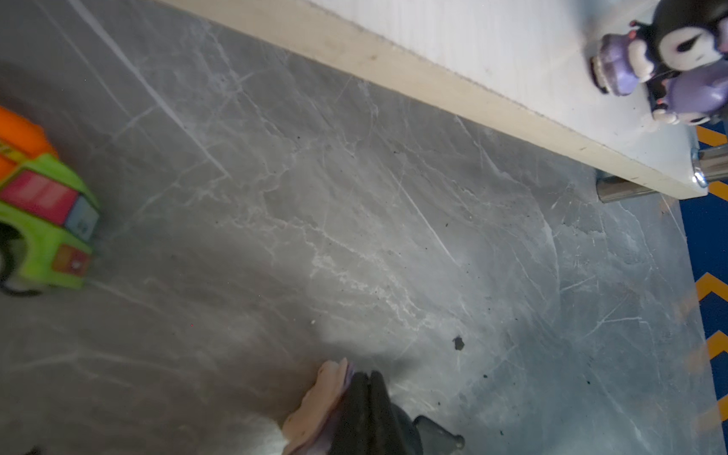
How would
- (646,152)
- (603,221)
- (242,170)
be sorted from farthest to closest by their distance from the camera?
(603,221) > (646,152) > (242,170)

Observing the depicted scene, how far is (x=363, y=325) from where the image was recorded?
13.3 cm

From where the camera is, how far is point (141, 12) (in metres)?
0.105

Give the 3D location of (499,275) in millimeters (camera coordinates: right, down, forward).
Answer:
(89, 29, 188)

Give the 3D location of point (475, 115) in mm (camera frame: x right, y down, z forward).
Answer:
(42, -40, 107)

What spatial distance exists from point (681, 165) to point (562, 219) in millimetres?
81

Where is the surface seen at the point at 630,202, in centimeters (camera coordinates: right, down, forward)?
(30.2, -2.7, 32.0)

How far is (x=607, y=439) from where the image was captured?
22.7cm

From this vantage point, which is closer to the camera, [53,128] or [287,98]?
[53,128]

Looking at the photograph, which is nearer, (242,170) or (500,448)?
(242,170)

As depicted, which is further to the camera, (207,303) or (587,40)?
(587,40)

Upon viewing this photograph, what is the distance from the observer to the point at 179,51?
0.110m

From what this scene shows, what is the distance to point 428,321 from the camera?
152mm

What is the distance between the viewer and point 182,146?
0.106 meters

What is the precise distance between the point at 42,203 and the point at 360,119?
0.388ft

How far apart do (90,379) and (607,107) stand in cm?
24.2

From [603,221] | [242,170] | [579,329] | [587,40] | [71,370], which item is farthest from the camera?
[603,221]

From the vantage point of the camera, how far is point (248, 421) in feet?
0.345

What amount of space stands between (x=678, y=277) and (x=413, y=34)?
0.505 metres

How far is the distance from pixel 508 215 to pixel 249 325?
177 mm

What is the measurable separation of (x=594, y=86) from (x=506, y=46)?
7.6cm

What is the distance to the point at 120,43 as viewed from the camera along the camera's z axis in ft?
0.331

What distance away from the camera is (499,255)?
0.624ft
